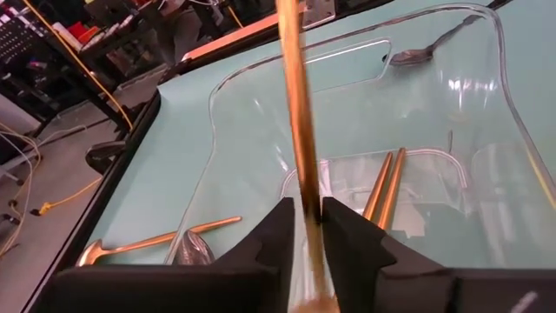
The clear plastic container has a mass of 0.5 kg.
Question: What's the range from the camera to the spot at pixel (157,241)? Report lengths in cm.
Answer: 27.8

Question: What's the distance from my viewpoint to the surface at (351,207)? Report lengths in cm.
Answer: 21.8

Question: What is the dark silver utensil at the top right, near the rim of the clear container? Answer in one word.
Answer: Spoon

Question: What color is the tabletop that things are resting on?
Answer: Pale blue-green

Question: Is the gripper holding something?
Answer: Yes, it is.

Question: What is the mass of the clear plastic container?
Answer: The clear plastic container has a mass of 0.5 kg.

